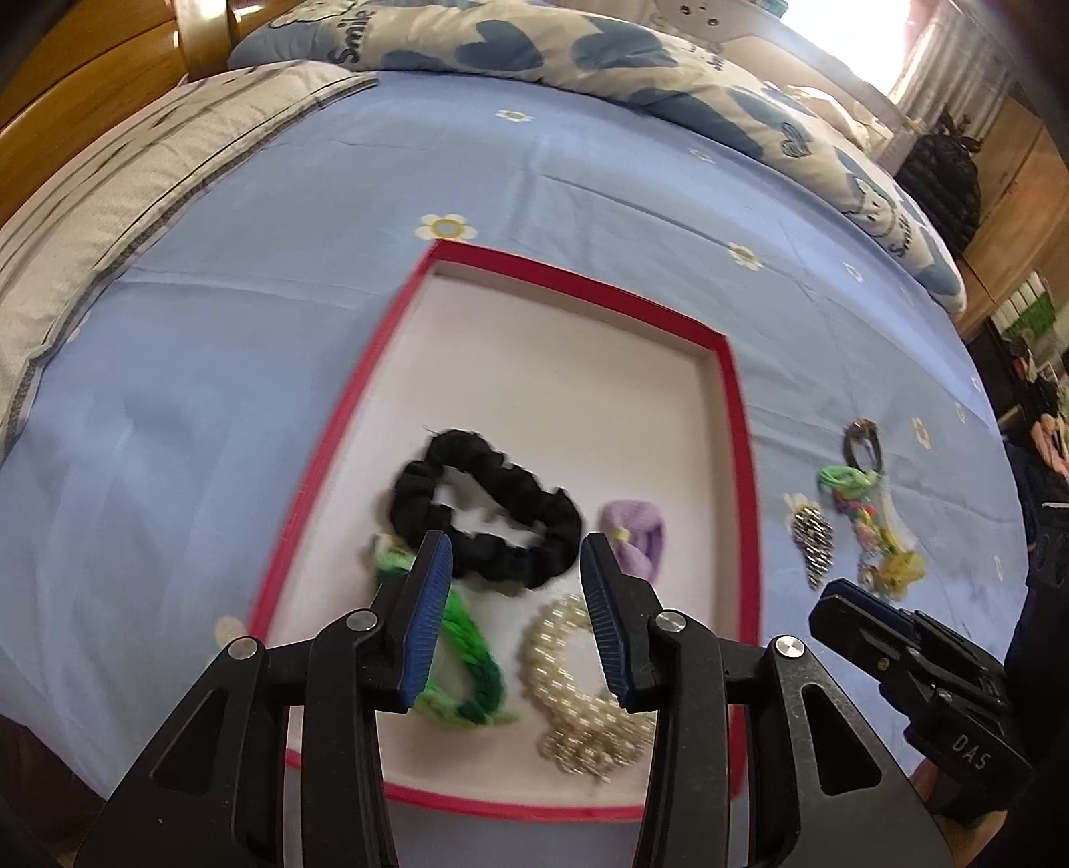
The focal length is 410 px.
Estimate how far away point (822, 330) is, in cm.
34.5
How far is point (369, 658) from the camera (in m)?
0.069
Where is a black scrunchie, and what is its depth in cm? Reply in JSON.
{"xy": [488, 555], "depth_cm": 15.7}
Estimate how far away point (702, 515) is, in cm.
21.2
